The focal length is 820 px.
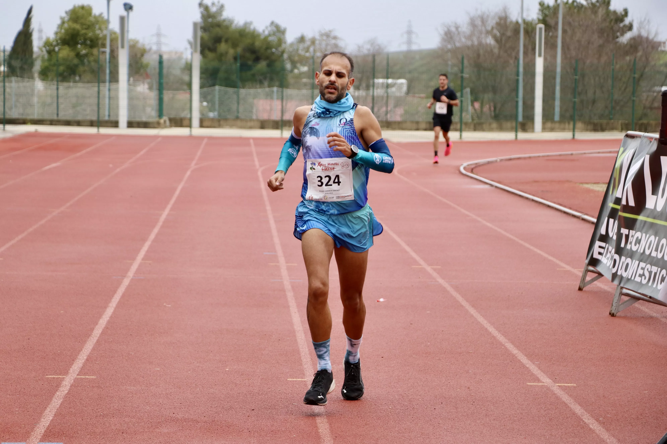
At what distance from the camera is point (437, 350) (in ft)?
18.8

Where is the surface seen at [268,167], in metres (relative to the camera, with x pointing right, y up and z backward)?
(-1.54, 1.28, -19.41)

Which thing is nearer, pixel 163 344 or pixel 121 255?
pixel 163 344

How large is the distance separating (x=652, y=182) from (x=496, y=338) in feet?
5.99

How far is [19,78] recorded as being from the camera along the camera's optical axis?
35.2 m

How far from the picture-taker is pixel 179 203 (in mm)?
13086

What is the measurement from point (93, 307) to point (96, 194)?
769 cm

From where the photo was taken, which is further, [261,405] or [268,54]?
[268,54]

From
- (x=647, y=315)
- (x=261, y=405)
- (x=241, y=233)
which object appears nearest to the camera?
(x=261, y=405)

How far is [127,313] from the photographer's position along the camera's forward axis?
654cm

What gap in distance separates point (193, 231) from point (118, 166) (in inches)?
355

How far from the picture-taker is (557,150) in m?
26.9

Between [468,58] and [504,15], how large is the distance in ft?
22.6

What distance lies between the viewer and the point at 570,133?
36375 mm

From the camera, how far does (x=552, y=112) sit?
37.5 m

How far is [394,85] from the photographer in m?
37.2

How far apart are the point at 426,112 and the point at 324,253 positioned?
33562 millimetres

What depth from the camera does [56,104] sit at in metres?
35.5

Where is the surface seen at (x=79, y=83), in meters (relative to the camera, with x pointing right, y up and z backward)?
(-11.03, 6.03, -35.66)

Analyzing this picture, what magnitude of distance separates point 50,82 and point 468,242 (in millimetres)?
29842

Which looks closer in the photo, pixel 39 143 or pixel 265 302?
pixel 265 302

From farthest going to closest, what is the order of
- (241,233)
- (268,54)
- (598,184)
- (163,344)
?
(268,54), (598,184), (241,233), (163,344)

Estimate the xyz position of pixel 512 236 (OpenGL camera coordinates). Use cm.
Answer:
(235, -19, -1077)
